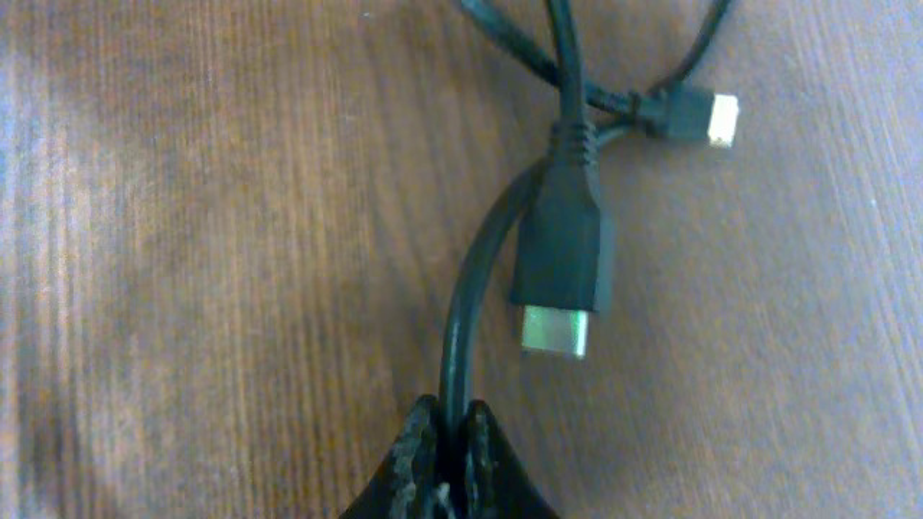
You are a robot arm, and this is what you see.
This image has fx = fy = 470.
Check whether the plug at (566, 247) measures more than 50 mm from side to side. Reply YES or NO.
Answer:
NO.
Give me the longest visible dimension of the plug at (566, 247).
Answer:
~54 mm.
